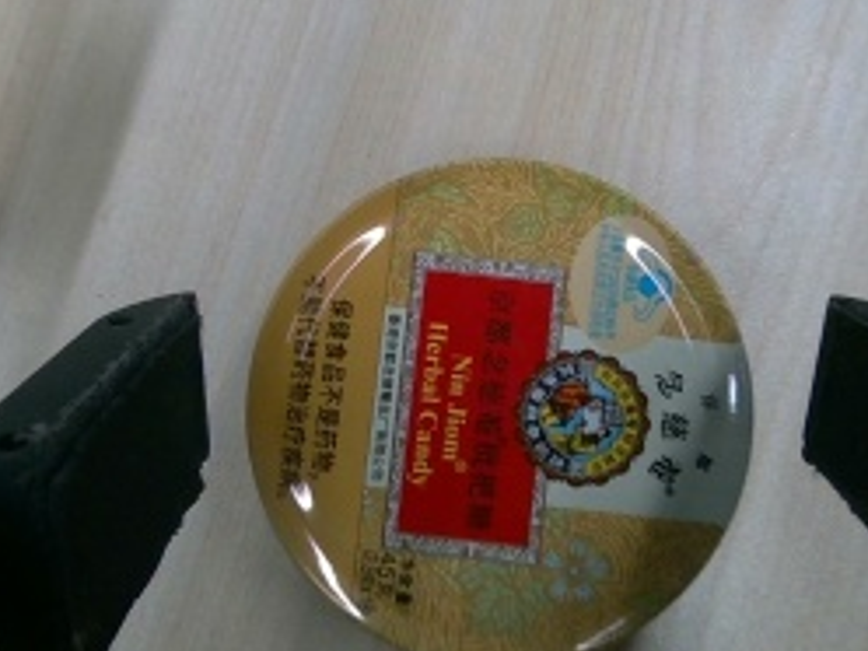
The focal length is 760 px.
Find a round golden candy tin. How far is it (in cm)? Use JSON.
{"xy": [498, 400], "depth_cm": 10.5}
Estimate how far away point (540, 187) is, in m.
0.108
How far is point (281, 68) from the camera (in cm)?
13.3
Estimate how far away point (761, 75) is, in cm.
13.3
